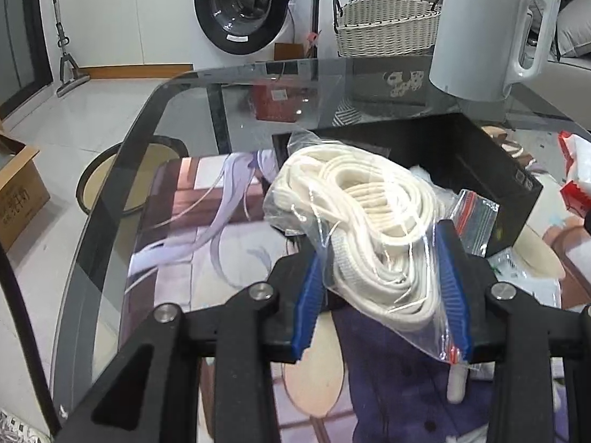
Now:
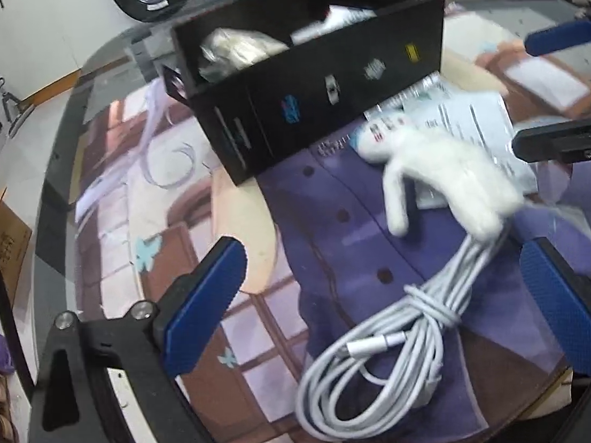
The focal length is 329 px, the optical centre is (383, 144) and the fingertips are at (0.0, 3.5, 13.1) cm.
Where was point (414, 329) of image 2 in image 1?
out of view
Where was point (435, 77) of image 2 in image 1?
[508, 252]
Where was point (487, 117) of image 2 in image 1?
[544, 301]
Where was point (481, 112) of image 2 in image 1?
[540, 296]
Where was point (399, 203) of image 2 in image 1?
[461, 380]
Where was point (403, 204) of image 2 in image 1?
[463, 382]
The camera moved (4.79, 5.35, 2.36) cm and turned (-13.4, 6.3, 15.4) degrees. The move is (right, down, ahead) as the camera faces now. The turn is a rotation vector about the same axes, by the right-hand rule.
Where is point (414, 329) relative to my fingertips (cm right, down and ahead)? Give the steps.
In image 1: out of view, so can't triangulate
Depth by eye ~ 11.3 cm
Right of the camera ~ 1.2 cm
Down from the camera ~ 7.2 cm
Offset = (right, down, depth) - fingertips = (1.2, 7.2, 11.3) - (0.0, 3.5, 13.1) = (1.2, 3.7, -1.8) cm
Between the fingers? no
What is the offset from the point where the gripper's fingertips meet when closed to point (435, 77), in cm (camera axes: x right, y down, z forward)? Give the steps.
In image 1: (508, 252)
Lens distortion: too large to triangulate
Depth by eye ~ 25.1 cm
Right of the camera ~ 4.1 cm
Down from the camera ~ -5.2 cm
Offset = (right, down, depth) - fingertips = (4.1, -5.2, 25.1) - (0.0, 3.5, 13.1) = (4.1, -8.7, 12.0) cm
Between the fingers? no
